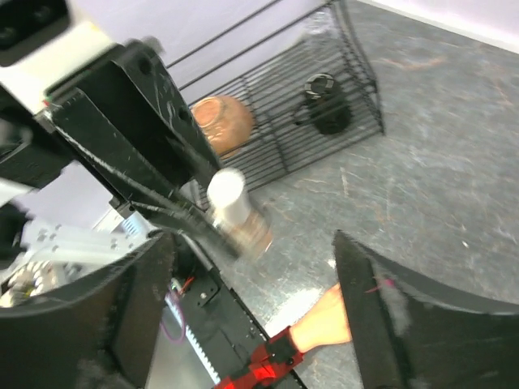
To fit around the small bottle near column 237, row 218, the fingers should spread 23 millimeters.
